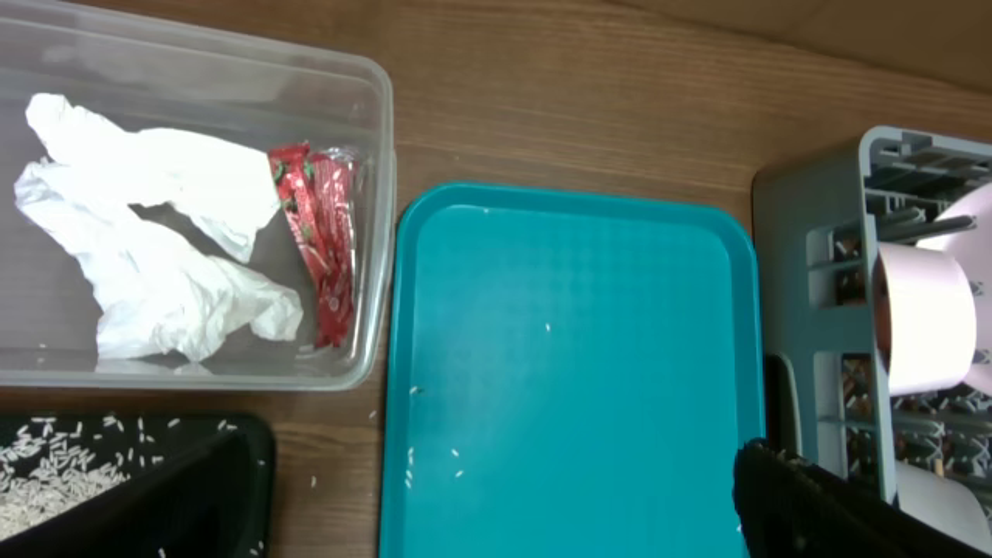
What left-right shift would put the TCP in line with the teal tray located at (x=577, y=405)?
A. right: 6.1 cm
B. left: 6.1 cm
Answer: A. right: 6.1 cm
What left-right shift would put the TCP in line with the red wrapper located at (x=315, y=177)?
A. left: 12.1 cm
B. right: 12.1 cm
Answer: A. left: 12.1 cm
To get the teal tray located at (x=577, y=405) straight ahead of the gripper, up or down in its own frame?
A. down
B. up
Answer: A. down
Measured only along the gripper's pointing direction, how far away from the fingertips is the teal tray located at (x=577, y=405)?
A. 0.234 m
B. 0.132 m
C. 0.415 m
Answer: A. 0.234 m
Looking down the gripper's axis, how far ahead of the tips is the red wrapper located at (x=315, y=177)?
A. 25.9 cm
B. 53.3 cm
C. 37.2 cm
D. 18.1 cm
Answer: A. 25.9 cm
